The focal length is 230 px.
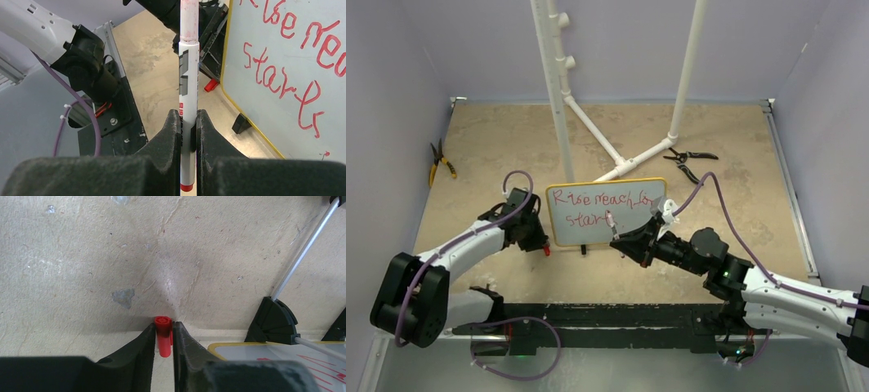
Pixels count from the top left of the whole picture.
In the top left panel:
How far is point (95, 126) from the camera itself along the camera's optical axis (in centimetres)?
39.8

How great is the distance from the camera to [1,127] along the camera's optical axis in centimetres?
59.4

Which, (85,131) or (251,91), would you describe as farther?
(85,131)

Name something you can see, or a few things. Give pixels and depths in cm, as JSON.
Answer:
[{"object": "uncapped white marker", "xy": [188, 65], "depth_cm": 11.1}]

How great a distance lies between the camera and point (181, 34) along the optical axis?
0.354 feet

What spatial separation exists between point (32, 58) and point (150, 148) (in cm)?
74.0

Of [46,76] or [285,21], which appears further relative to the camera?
[46,76]

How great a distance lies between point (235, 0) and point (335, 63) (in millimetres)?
144

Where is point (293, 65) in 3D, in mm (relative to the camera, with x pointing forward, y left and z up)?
(220, -120, 32)

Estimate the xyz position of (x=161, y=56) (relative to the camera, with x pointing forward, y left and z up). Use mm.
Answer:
(521, 24, 92)

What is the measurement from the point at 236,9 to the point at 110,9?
0.495m

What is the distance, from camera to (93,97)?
1.522 ft

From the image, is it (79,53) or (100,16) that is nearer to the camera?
(79,53)

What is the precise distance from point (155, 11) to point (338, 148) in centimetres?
26.6

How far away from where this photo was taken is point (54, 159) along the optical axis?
0.036 metres

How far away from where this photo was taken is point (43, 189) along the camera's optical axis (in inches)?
1.30

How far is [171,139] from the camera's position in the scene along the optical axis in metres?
0.100

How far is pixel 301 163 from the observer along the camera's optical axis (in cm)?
3.3
